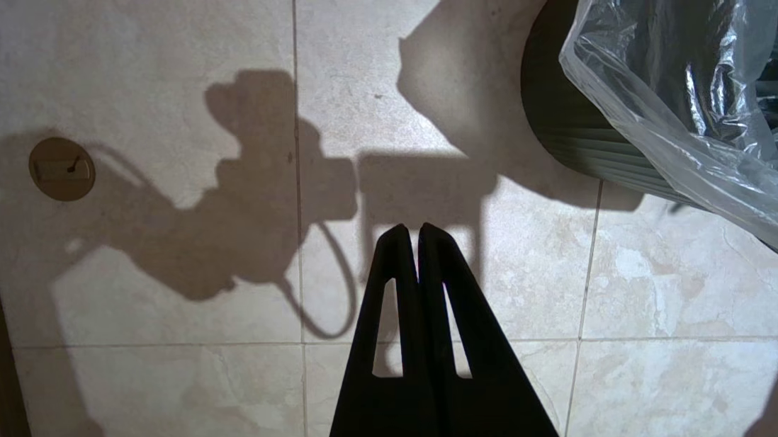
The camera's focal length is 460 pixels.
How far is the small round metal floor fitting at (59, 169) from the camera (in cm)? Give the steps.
Actual size ≈ 6.0 cm
Edge pixels: (29, 169), (94, 169)
Size in pixels = 94 − 29 = 65 px
Depth = focal length × actual size / size in pixels = 460 × 6.0 / 65 = 42.5 cm
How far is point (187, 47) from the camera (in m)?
0.416
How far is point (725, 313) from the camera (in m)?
0.508
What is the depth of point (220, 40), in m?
0.416
